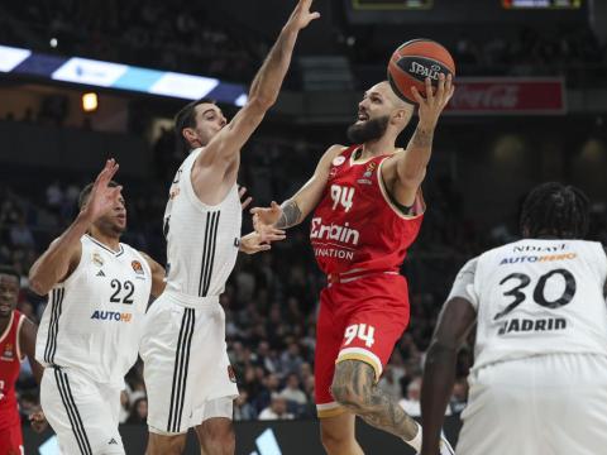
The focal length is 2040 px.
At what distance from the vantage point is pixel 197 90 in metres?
41.3

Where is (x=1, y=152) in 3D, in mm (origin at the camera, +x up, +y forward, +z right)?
(1634, 44276, -6551)

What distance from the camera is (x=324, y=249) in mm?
12357

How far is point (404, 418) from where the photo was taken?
11.4 meters

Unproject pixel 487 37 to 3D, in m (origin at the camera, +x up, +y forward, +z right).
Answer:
(5.24, 56.24, 5.06)

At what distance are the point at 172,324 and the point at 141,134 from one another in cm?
3777

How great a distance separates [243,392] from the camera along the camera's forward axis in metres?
24.7

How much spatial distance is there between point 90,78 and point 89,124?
29.1 ft

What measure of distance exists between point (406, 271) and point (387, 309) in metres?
27.6

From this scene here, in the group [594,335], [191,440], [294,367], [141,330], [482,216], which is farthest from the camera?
[482,216]

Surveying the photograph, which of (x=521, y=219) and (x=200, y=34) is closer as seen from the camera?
(x=521, y=219)

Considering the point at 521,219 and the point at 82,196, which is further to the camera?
the point at 82,196

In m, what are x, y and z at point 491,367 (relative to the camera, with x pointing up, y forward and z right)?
(-0.52, 7.64, 0.70)

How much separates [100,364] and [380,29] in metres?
43.5

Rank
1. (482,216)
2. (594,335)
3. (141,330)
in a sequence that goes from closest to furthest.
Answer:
(594,335)
(141,330)
(482,216)

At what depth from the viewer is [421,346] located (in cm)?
3437

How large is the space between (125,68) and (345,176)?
2768 centimetres

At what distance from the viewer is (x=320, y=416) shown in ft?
39.9

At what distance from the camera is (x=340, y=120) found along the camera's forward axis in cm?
4862

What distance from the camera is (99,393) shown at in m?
12.6

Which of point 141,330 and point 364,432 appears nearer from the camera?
point 141,330

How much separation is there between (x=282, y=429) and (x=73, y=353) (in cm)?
663

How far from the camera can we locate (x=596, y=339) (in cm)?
753
